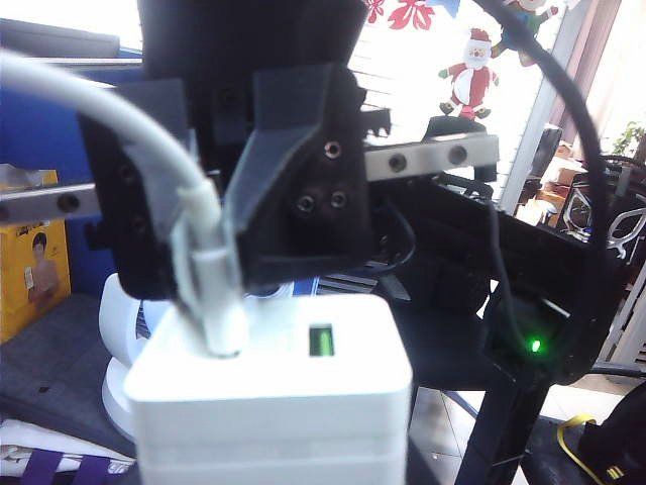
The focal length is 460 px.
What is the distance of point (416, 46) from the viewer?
1785 millimetres

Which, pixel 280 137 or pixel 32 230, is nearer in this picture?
pixel 280 137

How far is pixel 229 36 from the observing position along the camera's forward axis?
0.451 ft

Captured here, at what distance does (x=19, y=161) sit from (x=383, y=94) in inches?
54.82

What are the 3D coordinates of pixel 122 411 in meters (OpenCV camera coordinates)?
(-0.270, 0.217, 0.596)

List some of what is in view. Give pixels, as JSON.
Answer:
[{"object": "Type-C charging cable", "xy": [207, 293]}]

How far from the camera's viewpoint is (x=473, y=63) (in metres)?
1.807

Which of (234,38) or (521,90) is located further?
(521,90)

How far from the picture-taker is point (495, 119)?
1.898 metres

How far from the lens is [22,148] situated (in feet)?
2.544

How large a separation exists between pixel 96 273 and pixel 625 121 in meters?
3.414

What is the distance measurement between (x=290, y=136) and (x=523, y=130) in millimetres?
2006

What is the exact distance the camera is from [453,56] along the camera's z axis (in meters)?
1.796

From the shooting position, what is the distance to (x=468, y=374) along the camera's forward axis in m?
1.587

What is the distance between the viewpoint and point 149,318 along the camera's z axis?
0.550 metres

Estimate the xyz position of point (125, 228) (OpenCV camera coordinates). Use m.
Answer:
(-0.062, -0.005, 0.139)

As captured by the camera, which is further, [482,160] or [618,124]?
[618,124]

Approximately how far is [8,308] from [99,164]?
71.4cm
